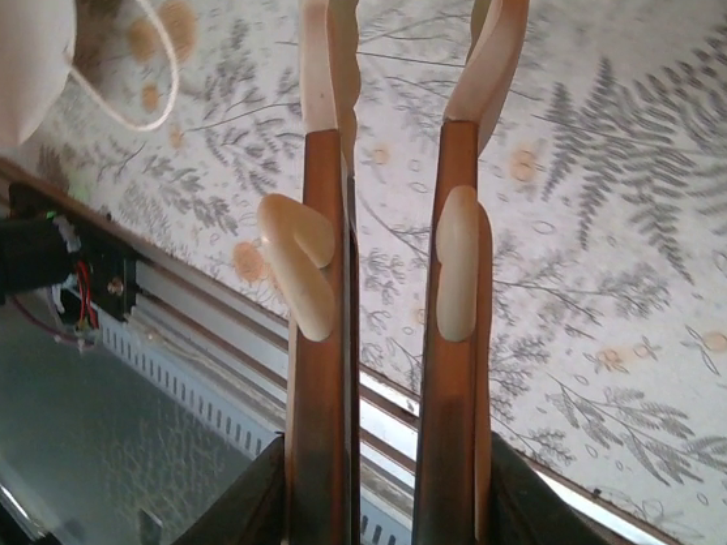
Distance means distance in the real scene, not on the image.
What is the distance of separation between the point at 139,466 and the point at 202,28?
1.333ft

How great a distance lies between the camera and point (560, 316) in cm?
23.3

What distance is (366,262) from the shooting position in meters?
0.292

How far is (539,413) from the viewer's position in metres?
0.250

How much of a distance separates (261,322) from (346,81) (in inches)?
10.69

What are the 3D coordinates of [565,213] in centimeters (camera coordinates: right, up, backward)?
(8.9, 2.6, -22.2)

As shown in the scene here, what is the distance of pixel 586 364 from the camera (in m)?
0.231

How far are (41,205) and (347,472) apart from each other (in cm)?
51.5

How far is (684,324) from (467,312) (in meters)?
0.172

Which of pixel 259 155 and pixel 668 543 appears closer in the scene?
pixel 668 543

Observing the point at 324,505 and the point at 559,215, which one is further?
the point at 559,215

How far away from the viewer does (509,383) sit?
0.256 meters

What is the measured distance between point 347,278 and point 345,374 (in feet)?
0.051

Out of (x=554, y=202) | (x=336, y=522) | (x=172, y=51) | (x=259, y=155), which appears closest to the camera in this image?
(x=336, y=522)

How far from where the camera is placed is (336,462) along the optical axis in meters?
0.076

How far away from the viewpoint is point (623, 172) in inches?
8.09

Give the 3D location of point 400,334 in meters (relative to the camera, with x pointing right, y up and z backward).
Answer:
(0.021, -0.035, -0.289)

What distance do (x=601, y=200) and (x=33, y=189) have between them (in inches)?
19.92

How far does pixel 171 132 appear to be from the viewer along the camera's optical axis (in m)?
0.366

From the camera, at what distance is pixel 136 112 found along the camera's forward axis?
1.263 feet

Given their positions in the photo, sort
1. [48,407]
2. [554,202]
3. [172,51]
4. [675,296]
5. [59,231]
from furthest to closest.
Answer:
[48,407]
[59,231]
[172,51]
[554,202]
[675,296]

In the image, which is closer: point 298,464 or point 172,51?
point 298,464

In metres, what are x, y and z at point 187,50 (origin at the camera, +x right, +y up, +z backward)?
(-0.115, 0.146, -0.337)
